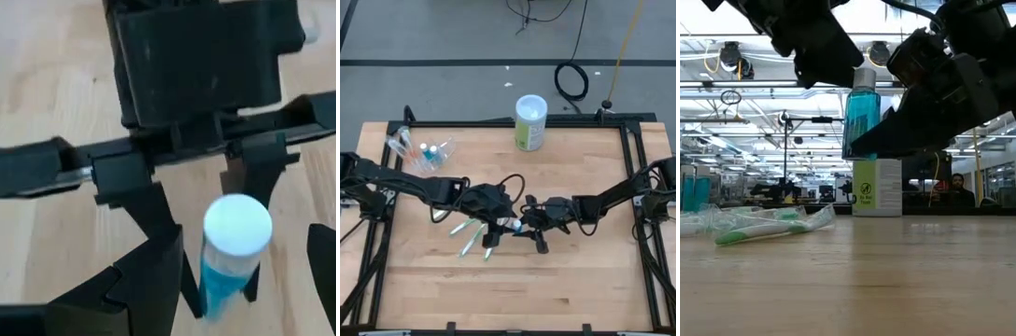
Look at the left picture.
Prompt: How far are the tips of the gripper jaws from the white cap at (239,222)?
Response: 0.6 centimeters

